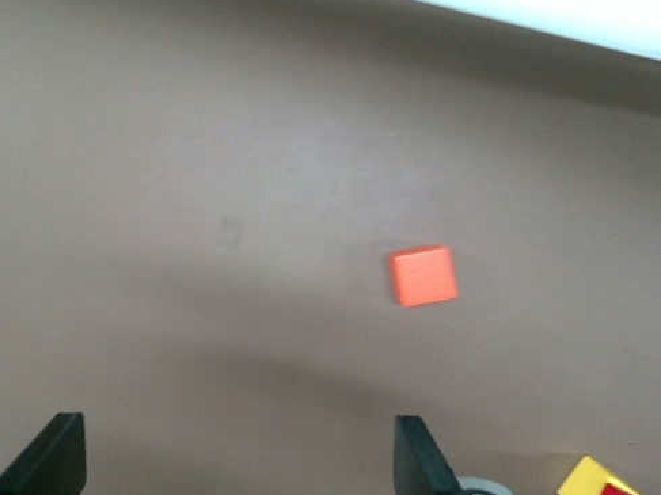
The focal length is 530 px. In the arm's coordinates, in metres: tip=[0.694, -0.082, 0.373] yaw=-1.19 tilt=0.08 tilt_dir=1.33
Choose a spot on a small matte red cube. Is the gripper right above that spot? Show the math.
Small matte red cube: at (422, 270)
Where the gripper would land: (290, 275)
Error right in the image ≈ 0.123 m
Error up in the image ≈ 0.009 m
Image right, in the arm's axes = (cos(yaw), sin(yaw)) = (cos(-1.19), sin(-1.19)) = (0.372, -0.928)
Image up, in the arm's axes = (-sin(yaw), cos(yaw)) = (0.928, 0.372)
Move = error right · image right + error up · image up = 0.123 · (0.372, -0.928) + 0.009 · (0.928, 0.372) = (0.054, -0.111) m
Target = tip + move = (0.694, -0.082) + (0.054, -0.111) = (0.748, -0.193) m
Length of the move = √(0.054² + (-0.111)²) = 0.123 m
Lined up (within 0.02 m)? 0.123 ≥ 0.02, so no
